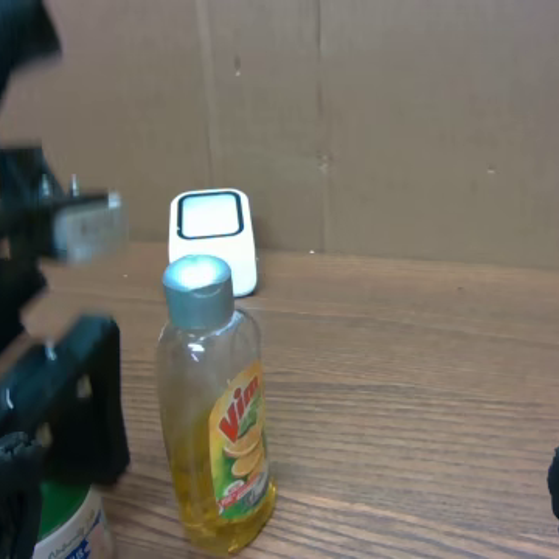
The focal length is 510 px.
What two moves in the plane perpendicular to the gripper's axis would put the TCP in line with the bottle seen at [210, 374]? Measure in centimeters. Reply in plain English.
Shift 4.7 cm to the left and 6.7 cm down.
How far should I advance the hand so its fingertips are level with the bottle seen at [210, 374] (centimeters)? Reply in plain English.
12.1 cm forward.
